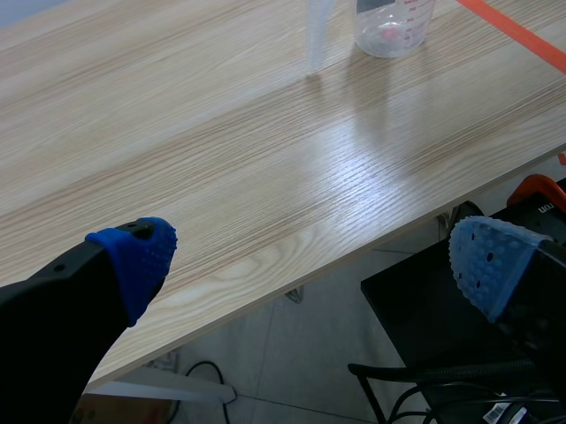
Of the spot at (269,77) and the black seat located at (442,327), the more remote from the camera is the black seat located at (442,327).
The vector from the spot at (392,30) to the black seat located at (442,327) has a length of 35.4 centimeters.
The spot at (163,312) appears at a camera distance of 27.2 centimeters.
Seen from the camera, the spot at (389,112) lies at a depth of 33.0 centimeters.
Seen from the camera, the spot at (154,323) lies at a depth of 26.8 centimeters.
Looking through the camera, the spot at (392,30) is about 33.3 centimeters away.
